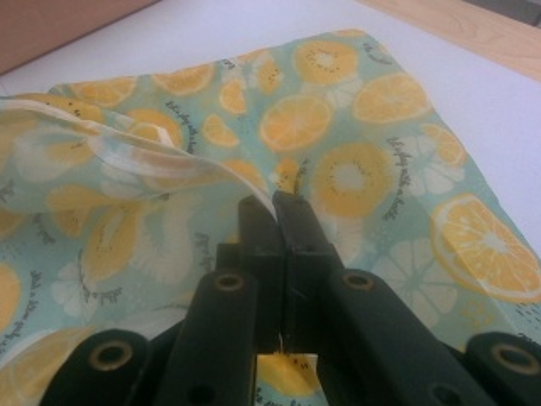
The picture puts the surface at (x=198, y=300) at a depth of 2.7 inches.
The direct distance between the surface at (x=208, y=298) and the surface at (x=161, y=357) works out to 0.5 inches.
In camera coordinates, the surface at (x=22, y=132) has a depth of 5.8 inches.
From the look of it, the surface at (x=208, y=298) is 2.7 inches from the camera.
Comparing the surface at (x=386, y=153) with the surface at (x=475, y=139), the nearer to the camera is the surface at (x=386, y=153).
